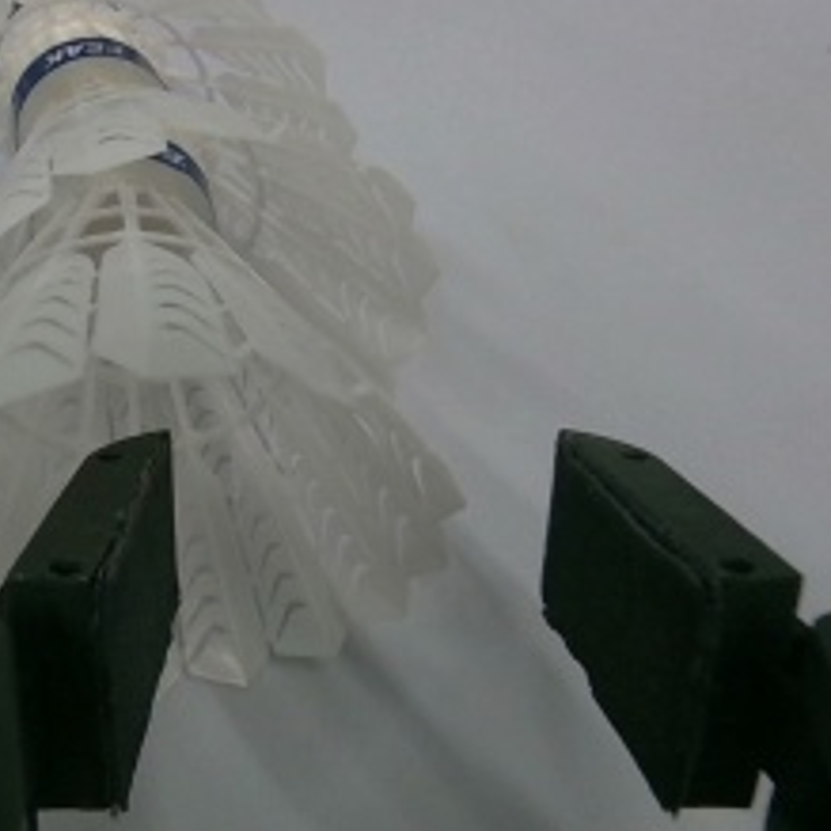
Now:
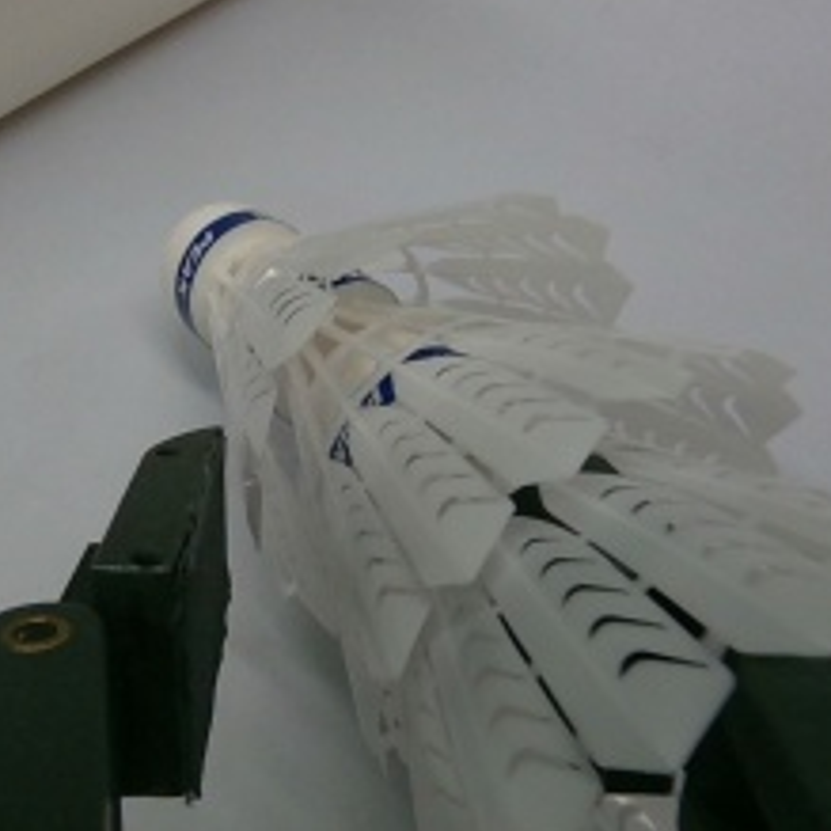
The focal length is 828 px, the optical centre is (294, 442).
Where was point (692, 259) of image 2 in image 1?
[551, 145]
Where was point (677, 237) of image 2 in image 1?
[546, 122]
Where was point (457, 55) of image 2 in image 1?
out of view
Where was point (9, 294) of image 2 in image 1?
out of view
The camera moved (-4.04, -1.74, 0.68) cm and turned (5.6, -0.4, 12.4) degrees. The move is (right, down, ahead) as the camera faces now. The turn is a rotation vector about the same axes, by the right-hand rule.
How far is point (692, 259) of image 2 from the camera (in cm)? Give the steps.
Same point in image 1: (551, 145)
Lens distortion: small
Corrected for the turn = (551, 145) rotated by (-5.6, 0.4, -12.4) degrees = (490, 186)
Parallax in x = 490 − 692 = -202 px
Pixels from centre = 490 − 294 = 196 px
Depth = (focal length × move right − pixels from centre × move ahead) ÷ parallax = (828 × (-4.04) − 196 × 0.68) ÷ (-202) = (-3345.12 − 133.28) ÷ (-202) = -3478.4 ÷ (-202) = 17.2 cm
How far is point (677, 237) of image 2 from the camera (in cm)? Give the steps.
Same point in image 1: (546, 122)
Lens distortion: small
Corrected for the turn = (546, 122) rotated by (-5.6, 0.4, -12.4) degrees = (480, 166)
Parallax in x = 480 − 677 = -197 px
Pixels from centre = 480 − 294 = 186 px
Depth = (focal length × move right − pixels from centre × move ahead) ÷ parallax = (828 × (-4.04) − 186 × 0.68) ÷ (-197) = (-3345.12 − 126.48) ÷ (-197) = -3471.6 ÷ (-197) = 17.6 cm
